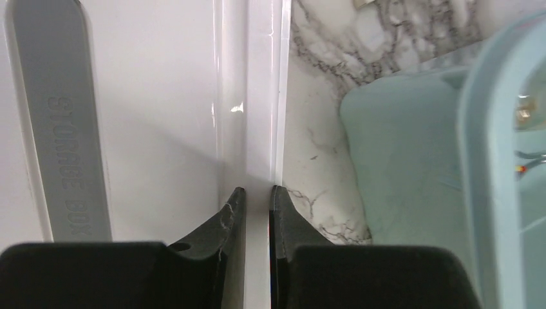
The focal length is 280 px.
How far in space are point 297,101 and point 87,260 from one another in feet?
0.645

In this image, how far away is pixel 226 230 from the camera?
3.44 inches

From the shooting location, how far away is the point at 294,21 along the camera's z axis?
0.205 metres

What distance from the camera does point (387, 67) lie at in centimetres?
23.3

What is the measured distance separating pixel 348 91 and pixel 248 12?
0.125 metres

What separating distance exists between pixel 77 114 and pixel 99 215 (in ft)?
0.205

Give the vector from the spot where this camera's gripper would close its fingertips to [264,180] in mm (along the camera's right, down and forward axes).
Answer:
(2, -7, -6)

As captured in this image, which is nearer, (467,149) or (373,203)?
(467,149)

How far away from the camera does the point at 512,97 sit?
84 millimetres

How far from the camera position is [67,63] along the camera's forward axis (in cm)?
15.2

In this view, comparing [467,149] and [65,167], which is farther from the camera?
[65,167]

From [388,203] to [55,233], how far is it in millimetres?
217

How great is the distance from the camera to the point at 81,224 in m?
0.171

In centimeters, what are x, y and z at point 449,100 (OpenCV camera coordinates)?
(6.8, -2.2, 10.8)

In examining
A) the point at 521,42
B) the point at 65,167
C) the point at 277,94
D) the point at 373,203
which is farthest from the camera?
the point at 373,203

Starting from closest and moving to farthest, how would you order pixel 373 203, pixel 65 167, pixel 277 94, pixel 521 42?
pixel 521 42 → pixel 277 94 → pixel 65 167 → pixel 373 203

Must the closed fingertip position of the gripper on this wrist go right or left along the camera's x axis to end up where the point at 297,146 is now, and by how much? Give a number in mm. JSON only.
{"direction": "right", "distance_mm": 25}

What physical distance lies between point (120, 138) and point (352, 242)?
0.689 feet

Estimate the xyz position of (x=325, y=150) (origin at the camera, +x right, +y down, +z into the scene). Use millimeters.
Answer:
(41, -6, 233)

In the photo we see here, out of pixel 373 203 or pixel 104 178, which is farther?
pixel 373 203

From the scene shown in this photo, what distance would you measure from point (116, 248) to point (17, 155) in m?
0.177

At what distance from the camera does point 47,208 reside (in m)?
0.165

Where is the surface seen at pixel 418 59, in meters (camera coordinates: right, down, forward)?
(0.123, -0.085, 0.239)

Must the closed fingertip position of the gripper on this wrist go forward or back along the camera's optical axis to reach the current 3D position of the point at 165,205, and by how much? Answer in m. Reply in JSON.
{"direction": "forward", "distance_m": 0.032}

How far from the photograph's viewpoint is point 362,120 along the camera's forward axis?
7.56 inches

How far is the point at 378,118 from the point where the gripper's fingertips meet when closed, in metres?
0.084

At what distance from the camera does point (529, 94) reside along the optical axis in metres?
0.259
